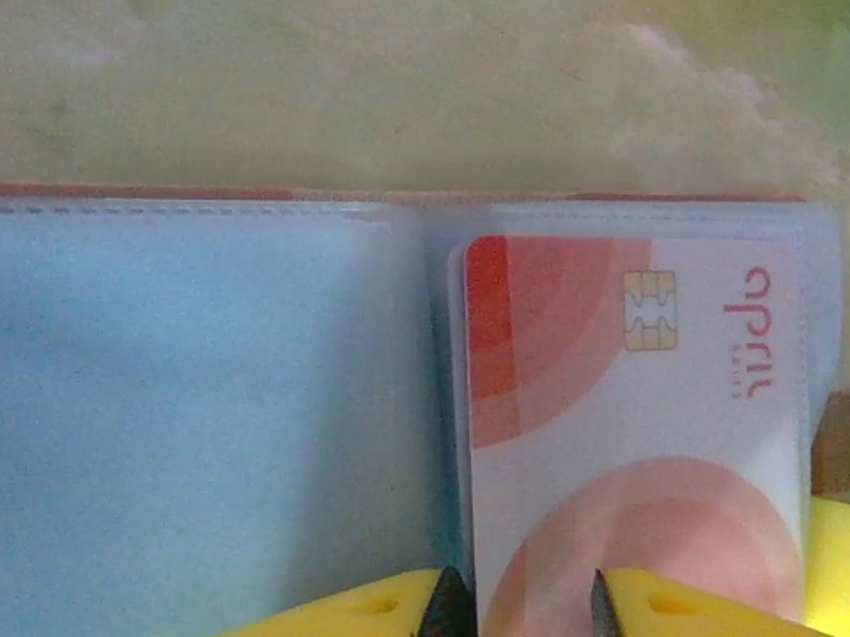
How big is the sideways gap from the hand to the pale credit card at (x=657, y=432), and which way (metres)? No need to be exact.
0.02m to the right

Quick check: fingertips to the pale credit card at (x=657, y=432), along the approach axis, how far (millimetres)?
Approximately 12mm

